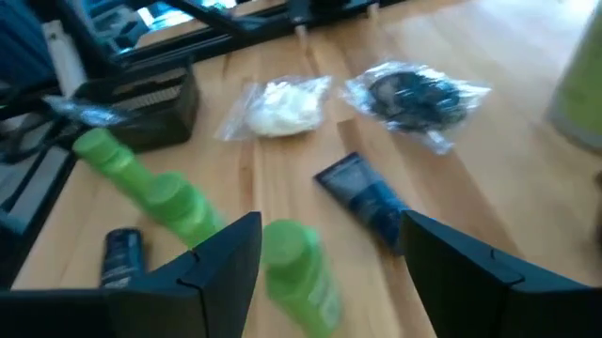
Query: left or right to line up w/ the little green bottle near (107, 155)? Use a full sentence.
Result: Relative to the gripper, the little green bottle near (107, 155) is on the left.
Query: What forward advance puts the fingertips level with the little green bottle near (107, 155) in millimeters? Use a full sentence.
Result: In the gripper's forward direction, the gap from the tips to the little green bottle near (107, 155) measures 106 mm.
